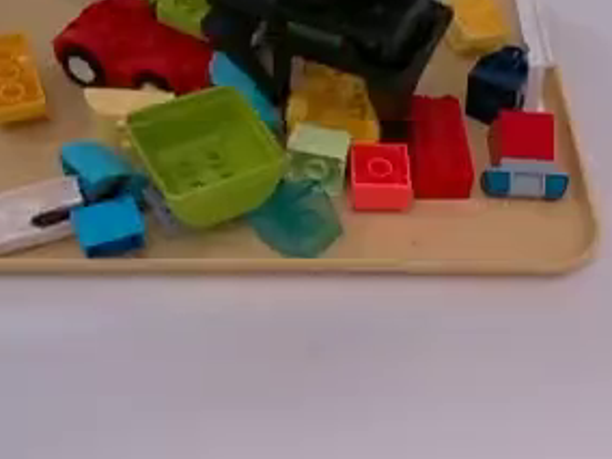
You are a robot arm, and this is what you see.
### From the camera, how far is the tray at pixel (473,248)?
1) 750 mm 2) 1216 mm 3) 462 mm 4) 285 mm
3)

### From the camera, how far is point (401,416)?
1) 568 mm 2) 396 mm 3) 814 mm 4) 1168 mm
2)

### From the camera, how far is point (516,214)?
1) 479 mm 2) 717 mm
1)

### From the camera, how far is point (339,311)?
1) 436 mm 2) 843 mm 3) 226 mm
1)

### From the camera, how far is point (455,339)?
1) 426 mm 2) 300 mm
1)

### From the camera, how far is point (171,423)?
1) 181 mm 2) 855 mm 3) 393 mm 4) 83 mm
3)

